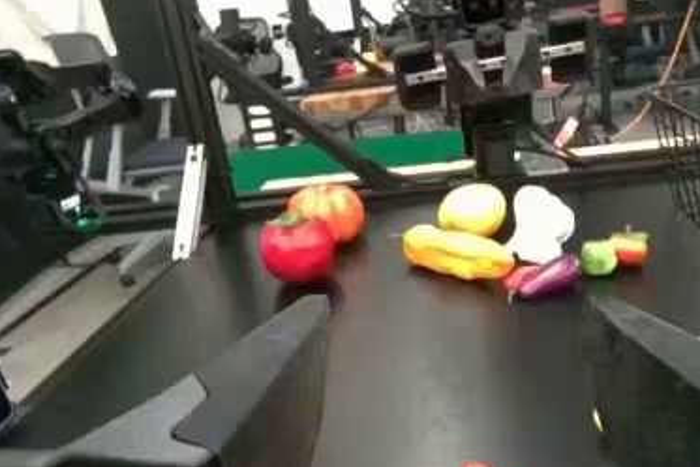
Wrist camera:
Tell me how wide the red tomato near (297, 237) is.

Just about 0.064 meters.

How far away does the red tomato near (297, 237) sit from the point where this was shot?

Approximately 0.552 meters.

